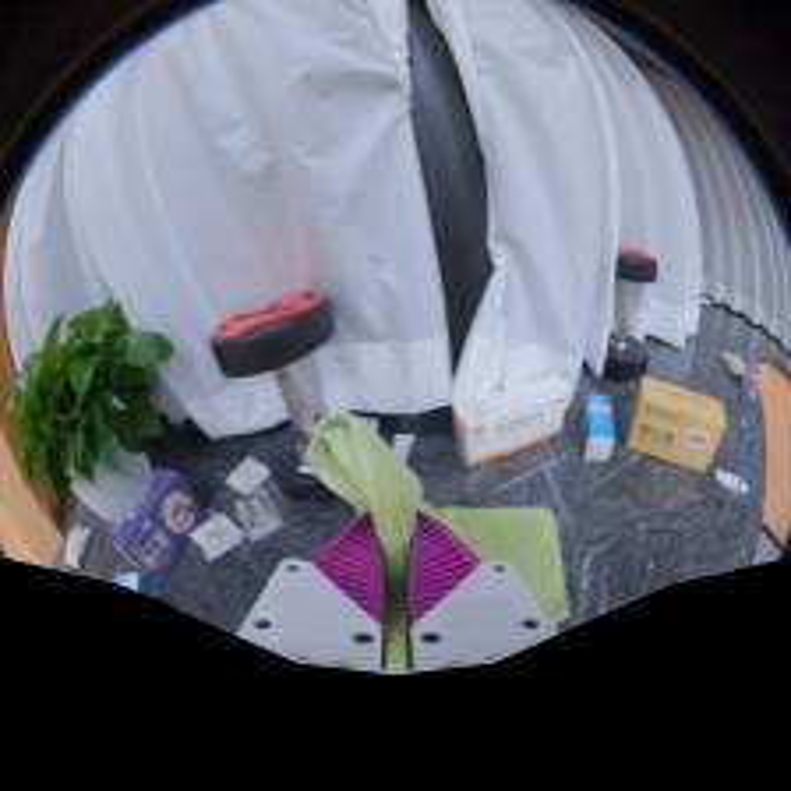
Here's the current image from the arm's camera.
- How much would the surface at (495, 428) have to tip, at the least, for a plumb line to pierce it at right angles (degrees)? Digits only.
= 86
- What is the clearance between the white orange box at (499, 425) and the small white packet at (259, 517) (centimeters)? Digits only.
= 27
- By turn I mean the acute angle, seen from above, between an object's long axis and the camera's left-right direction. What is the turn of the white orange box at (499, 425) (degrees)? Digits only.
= 12
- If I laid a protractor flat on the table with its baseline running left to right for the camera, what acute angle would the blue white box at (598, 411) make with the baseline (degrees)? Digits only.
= 65
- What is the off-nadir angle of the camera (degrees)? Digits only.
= 59
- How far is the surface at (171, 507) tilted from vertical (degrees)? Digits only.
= 4
